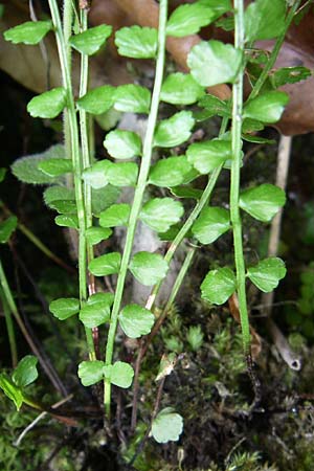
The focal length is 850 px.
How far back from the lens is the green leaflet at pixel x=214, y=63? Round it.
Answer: It's roughly 0.14 metres from the lens.
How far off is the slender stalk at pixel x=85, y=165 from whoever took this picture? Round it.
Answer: The depth is 0.18 metres.
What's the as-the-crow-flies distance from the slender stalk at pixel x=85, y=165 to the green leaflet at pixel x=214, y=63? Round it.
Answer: The distance is about 0.04 metres.
